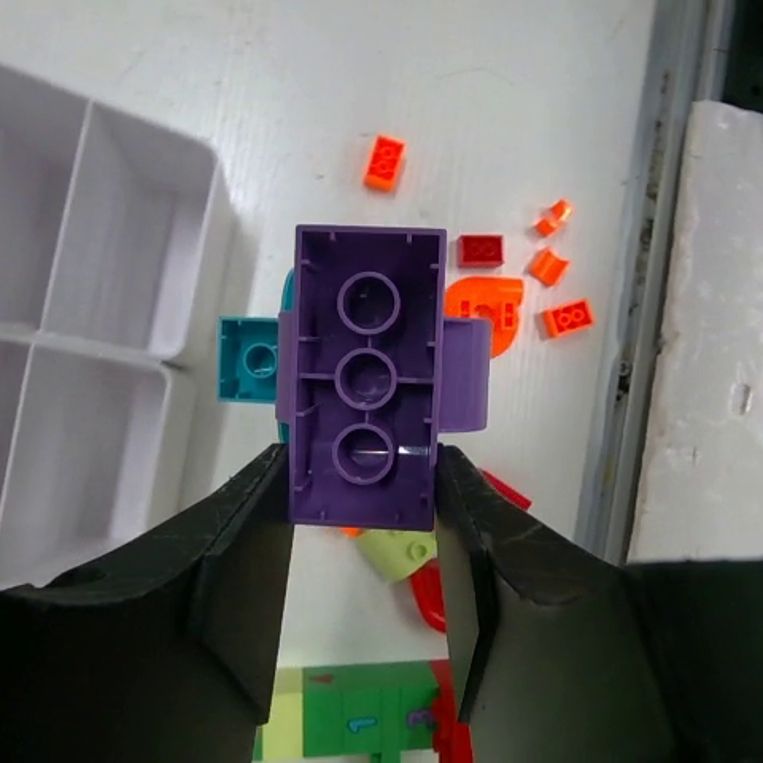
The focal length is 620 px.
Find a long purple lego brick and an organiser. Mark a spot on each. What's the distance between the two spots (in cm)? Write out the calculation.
Long purple lego brick: at (366, 348), depth ≈ 12.8 cm
Organiser: at (19, 231), depth ≈ 30.0 cm
Gap across the image ≈ 18.7 cm
Depth gap = 30.0 - 12.8 = 17.2 cm
Total distance = √(gap across the image² + depth gap²) = √(18.7² + 17.2²) = 25.4 cm
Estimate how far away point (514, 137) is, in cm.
35.3
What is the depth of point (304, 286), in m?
0.131
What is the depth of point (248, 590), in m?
0.099
